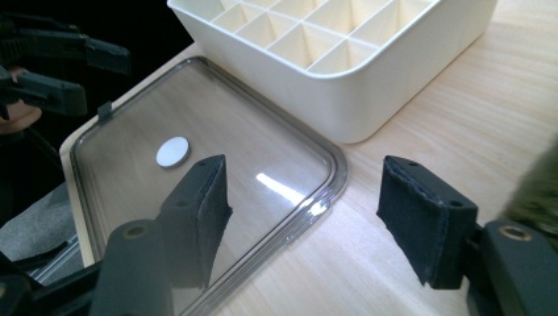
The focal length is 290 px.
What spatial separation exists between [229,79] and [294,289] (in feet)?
0.79

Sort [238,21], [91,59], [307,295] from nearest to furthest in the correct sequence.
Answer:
[307,295]
[91,59]
[238,21]

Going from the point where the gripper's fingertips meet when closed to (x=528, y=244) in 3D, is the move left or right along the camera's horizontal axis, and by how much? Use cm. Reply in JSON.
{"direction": "right", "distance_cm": 4.0}

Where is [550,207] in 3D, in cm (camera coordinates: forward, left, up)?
(15.2, -14.6, -2.6)

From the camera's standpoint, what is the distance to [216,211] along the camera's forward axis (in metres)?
0.09

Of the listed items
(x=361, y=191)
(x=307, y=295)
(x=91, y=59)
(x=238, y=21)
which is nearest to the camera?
(x=307, y=295)

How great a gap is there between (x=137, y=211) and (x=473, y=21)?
0.32 metres

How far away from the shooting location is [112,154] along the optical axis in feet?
1.06

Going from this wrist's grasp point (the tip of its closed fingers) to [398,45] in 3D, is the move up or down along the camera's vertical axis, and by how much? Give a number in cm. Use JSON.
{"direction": "up", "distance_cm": 7.5}

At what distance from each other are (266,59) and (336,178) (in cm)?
10.0

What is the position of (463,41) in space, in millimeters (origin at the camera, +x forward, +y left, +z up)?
(227, -149, 93)

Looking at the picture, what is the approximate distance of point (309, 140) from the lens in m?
0.24

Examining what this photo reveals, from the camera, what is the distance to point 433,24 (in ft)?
0.59

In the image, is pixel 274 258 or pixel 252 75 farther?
pixel 252 75

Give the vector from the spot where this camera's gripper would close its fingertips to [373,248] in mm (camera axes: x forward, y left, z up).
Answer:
(63, -50, -47)

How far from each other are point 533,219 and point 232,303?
0.592ft

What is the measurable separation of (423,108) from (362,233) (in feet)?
0.37

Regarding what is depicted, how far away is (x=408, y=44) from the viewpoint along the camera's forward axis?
17.5 cm

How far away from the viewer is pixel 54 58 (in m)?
0.25

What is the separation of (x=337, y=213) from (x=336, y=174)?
0.100 ft

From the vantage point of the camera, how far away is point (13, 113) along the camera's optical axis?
0.804ft

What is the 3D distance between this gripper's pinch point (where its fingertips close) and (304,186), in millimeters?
105

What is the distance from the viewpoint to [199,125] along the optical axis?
301 millimetres

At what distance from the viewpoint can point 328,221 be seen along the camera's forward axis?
0.637ft

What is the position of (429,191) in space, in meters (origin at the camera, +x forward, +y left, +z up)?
(0.069, -0.037, -0.008)

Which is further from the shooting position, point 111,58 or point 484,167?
point 111,58

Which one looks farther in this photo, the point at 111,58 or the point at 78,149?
the point at 78,149
